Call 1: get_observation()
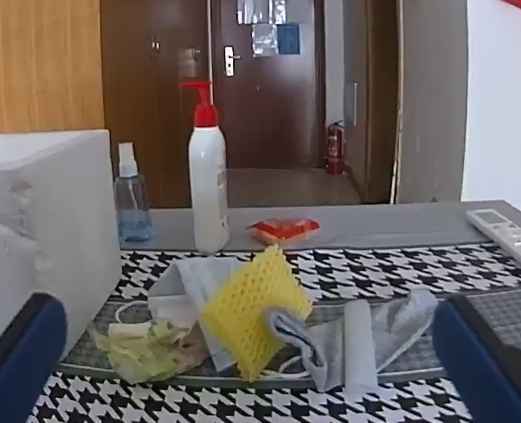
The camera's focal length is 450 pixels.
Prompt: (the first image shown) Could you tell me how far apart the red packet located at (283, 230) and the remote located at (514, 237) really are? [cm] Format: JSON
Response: {"estimate_cm": 28.7}

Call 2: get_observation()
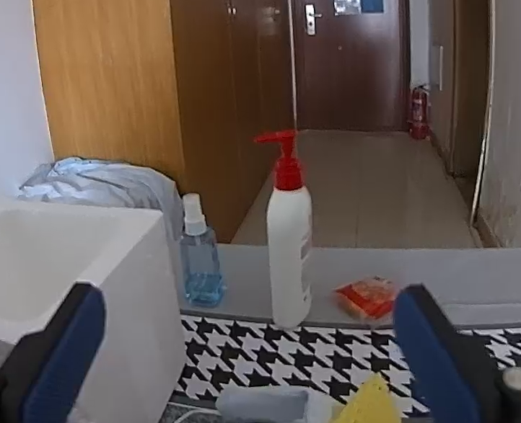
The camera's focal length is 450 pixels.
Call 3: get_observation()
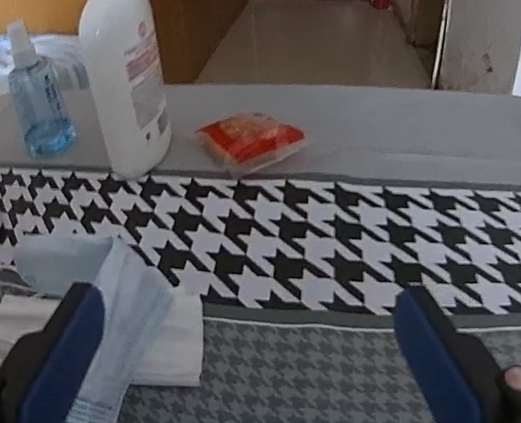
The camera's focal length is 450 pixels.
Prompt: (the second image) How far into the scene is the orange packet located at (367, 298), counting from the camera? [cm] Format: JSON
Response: {"estimate_cm": 45.2}

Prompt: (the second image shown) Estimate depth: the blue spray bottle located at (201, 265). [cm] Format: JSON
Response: {"estimate_cm": 47.9}

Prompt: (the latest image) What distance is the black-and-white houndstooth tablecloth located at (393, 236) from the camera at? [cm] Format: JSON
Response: {"estimate_cm": 27.9}

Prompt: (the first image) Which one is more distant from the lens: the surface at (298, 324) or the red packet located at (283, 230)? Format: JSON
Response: {"estimate": "red packet located at (283, 230)"}

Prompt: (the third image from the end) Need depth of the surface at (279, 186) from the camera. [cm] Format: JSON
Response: {"estimate_cm": 351.9}

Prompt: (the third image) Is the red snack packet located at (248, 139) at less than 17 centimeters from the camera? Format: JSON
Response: {"estimate": false}

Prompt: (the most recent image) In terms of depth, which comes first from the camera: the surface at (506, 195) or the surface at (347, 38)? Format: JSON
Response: {"estimate": "surface at (506, 195)"}

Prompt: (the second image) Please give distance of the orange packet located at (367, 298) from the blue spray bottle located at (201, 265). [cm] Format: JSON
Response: {"estimate_cm": 18.1}

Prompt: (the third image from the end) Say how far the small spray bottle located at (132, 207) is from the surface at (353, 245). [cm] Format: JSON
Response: {"estimate_cm": 27.9}

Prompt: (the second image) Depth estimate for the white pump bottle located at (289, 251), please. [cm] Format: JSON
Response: {"estimate_cm": 41.2}

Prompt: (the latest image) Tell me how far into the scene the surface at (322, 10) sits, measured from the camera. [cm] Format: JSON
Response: {"estimate_cm": 318.9}

